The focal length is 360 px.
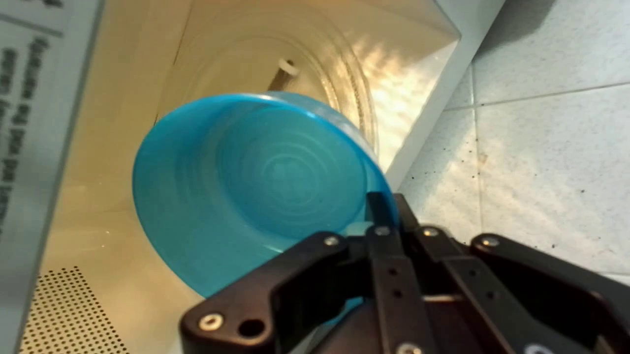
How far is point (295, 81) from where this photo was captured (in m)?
0.282

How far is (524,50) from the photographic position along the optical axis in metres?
0.234

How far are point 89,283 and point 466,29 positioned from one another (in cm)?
38.5

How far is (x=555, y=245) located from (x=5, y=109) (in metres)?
0.266

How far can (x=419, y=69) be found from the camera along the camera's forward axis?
0.728 ft

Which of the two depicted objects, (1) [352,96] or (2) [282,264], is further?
(1) [352,96]

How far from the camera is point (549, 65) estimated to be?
0.744 ft

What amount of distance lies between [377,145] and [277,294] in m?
0.160

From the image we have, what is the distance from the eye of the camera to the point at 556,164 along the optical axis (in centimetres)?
22.4

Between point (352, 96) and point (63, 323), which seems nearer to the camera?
point (352, 96)

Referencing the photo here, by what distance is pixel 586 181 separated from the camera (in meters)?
0.216

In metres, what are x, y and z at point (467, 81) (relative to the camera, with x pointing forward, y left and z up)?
(0.254, -0.106, 0.068)

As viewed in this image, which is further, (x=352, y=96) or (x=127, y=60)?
(x=127, y=60)

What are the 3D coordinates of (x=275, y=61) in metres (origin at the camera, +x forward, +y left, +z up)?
(0.291, 0.034, 0.094)

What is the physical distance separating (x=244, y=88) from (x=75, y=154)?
0.192m

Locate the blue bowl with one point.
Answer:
(290, 177)

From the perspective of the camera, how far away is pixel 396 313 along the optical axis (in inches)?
3.13

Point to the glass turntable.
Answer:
[246, 61]

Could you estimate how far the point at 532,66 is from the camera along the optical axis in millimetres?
232
